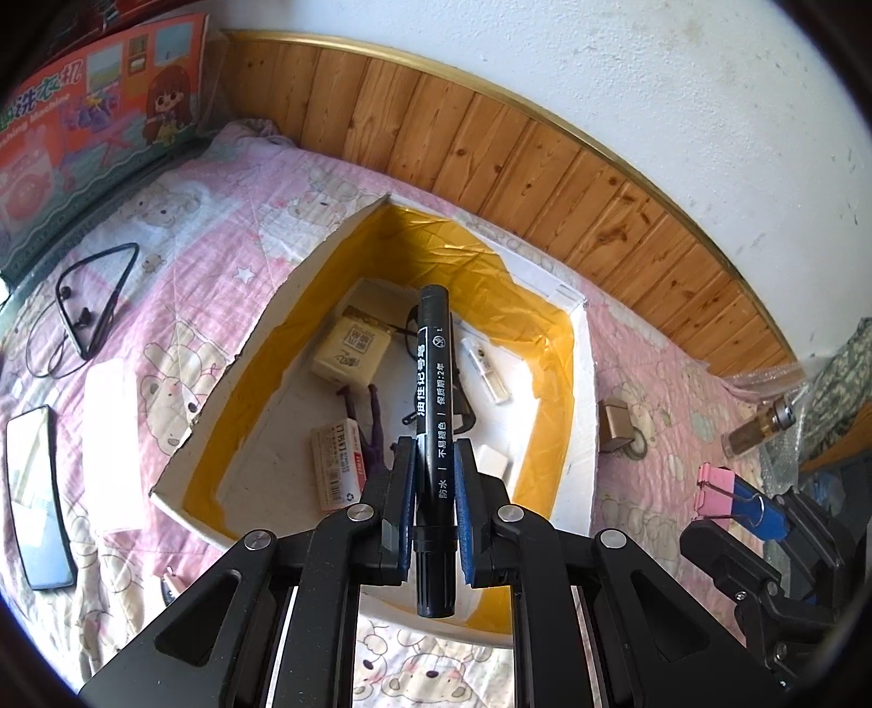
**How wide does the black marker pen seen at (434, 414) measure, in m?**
0.013 metres

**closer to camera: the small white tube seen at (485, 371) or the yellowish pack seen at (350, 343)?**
the yellowish pack

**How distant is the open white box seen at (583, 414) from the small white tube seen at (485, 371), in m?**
0.137 metres

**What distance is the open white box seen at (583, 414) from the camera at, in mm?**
223 millimetres

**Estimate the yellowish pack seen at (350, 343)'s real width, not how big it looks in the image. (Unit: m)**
0.054 metres

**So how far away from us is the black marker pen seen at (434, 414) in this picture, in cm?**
11.8 centimetres

